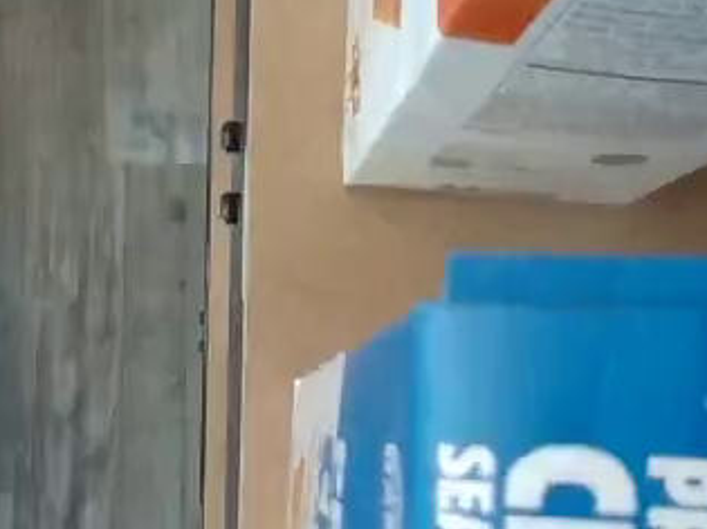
Give an estimate of the distance between the surface at column 169, row 108 and the surface at column 124, row 435. Roughly is fine.
10 inches

What's the depth of the surface at column 454, row 115 in this frame? Roughly is fine.
10 inches

From the camera's viewpoint, is the surface at column 694, row 231 closer in than the surface at column 169, row 108? (Y/N)
Y

What's the z-distance of the surface at column 122, row 113 from the camera? Roughly is fine.
42 inches

Judge whether the surface at column 124, row 435 lies more than 30 inches away from the camera. (Y/N)
Y

Let me know the depth of the surface at column 176, row 415. Roughly is fine.
41 inches

Guess how far the surface at column 160, row 189 is from the lens. Roughly is fine.
41 inches

